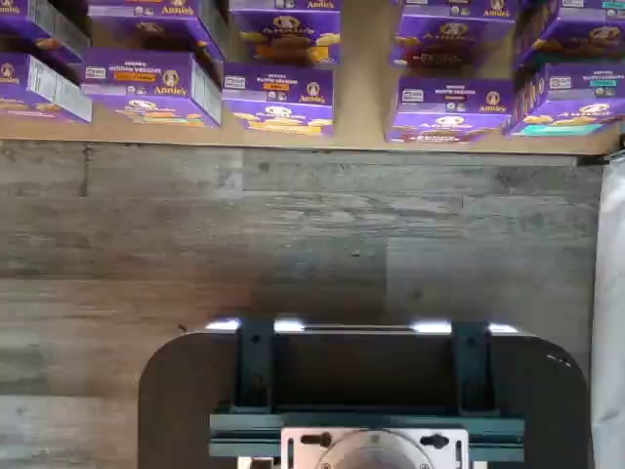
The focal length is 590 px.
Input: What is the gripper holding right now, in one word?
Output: Nothing
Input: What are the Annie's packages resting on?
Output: They are sitting on a tan, cardboard-coloured shelf surface.
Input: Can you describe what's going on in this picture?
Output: The camera looks down over a wood-look floor toward rows of purple Annie's boxes lined up along the top of the view. At the bottom is a dark, rounded piece of equipment with teal-black brackets and a silvery metal plate. A whitish surface runs along the right edge.
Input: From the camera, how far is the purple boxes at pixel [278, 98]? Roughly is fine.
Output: ~731 mm
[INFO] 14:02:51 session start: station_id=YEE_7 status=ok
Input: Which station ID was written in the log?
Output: The station ID in the log is YEE_7.
